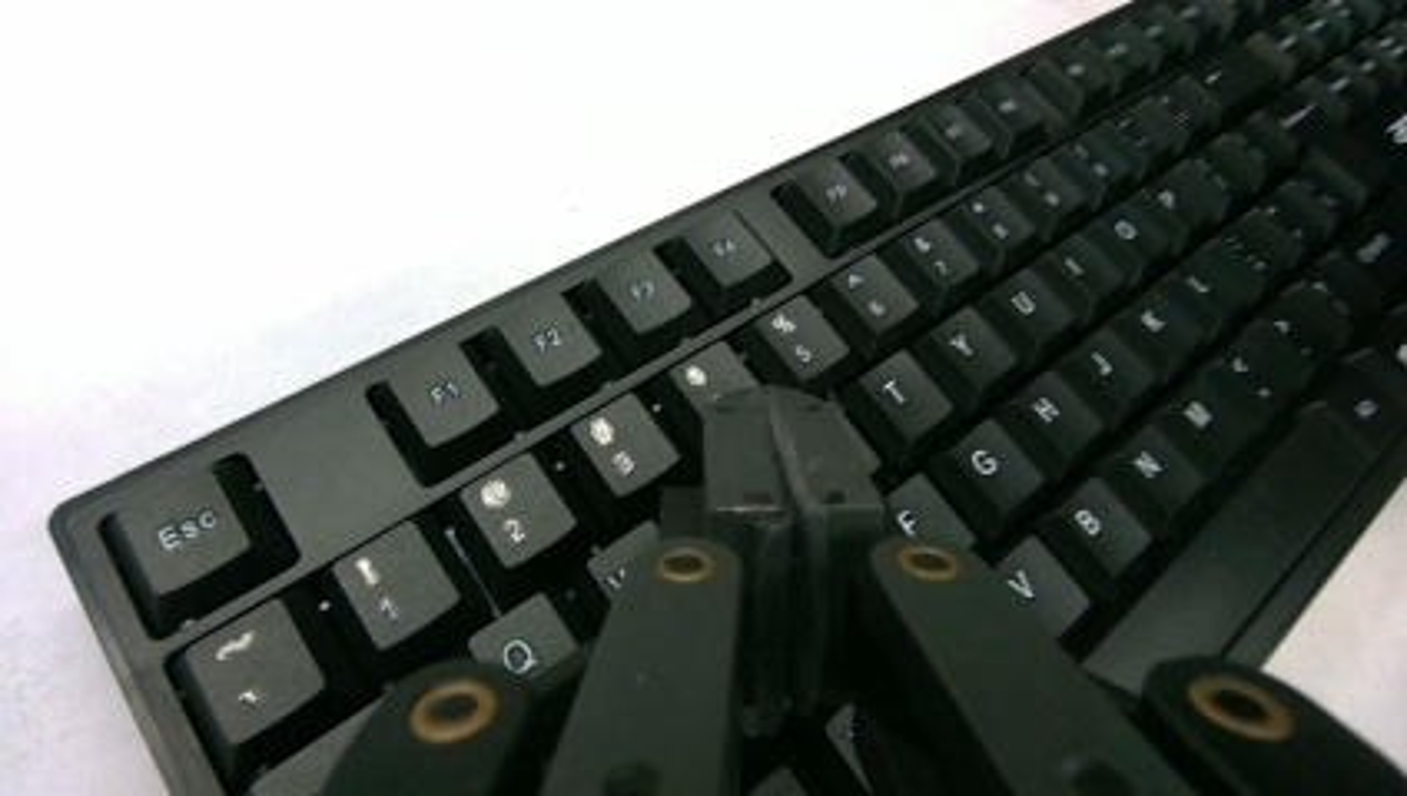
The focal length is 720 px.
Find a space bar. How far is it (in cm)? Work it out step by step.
Location: (1189, 615)
Endpoints: (1199, 531), (1268, 593)
Size in the image = sqrt((1268 - 1199)**2 + (593 - 531)**2) = 93 px
Physical size ~ 1.6 cm
Distance from the camera = focal length * physical size / size in the image = 720 * 1.6 / 93 = 12.4 cm
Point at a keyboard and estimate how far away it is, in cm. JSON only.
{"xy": [1073, 266], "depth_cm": 15.0}
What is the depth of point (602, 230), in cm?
15.9
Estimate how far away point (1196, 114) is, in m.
0.181
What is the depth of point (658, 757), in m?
0.048
